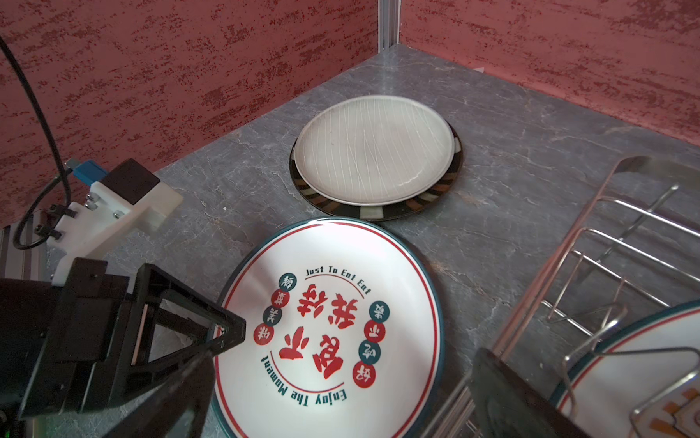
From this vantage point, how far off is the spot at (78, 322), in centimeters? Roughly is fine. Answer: 13
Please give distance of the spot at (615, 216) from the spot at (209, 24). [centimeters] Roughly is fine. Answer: 58
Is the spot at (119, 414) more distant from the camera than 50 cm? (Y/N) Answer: N
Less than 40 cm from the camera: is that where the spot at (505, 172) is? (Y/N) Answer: Y
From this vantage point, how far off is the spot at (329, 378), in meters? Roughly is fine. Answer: 0.21
